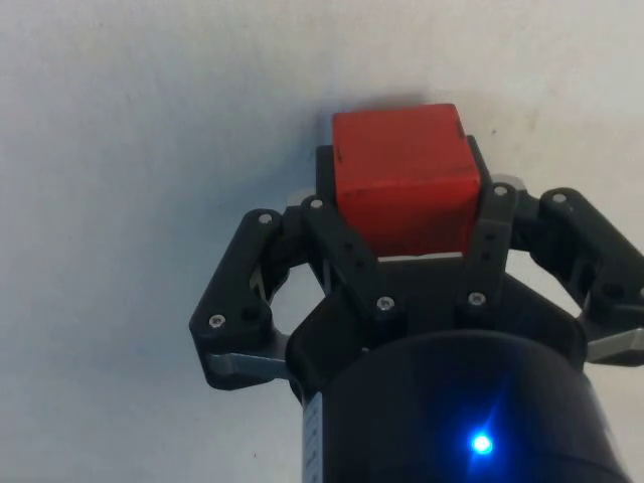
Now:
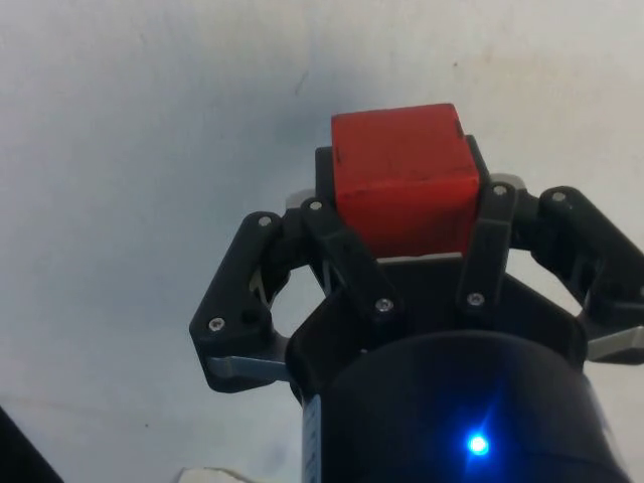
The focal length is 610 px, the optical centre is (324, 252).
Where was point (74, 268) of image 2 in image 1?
[44, 344]
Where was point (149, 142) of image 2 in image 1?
[134, 212]
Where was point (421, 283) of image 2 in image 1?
moved
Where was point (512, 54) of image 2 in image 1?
[560, 121]
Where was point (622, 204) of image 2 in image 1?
out of view
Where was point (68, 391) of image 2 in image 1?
[37, 467]
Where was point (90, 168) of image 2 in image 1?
[63, 240]
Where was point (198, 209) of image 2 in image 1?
[189, 283]
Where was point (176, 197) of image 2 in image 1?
[164, 270]
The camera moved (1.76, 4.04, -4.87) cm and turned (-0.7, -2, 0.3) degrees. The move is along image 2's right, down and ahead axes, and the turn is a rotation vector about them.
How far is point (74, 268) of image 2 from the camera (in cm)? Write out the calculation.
Same point in image 1: (44, 344)
Lens distortion: small
With the camera's turn undone = (44, 344) rotated by (0.7, 2, -0.3) degrees = (70, 336)
Parallax in y = 336 - 268 = 68 px
Pixels from centre = 336 - 252 = 84 px
Depth = (focal length * move down - pixels from centre * move ahead) / parallax = (610 * 4.04 - 84 * (-4.87)) / 68 = (2464.4 - (-409.08)) / 68 = 2873.48 / 68 = 42.3 cm
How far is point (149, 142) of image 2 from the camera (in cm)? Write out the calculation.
Same point in image 1: (134, 212)
Lens distortion: small
With the camera's turn undone = (134, 212) rotated by (0.7, 2, -0.3) degrees = (157, 206)
Parallax in y = 206 - 142 = 64 px
Pixels from centre = 206 - 252 = -46 px
Depth = (focal length * move down - pixels from centre * move ahead) / parallax = (610 * 4.04 - (-46) * (-4.87)) / 64 = (2464.4 - 224.02) / 64 = 2240.38 / 64 = 35.0 cm
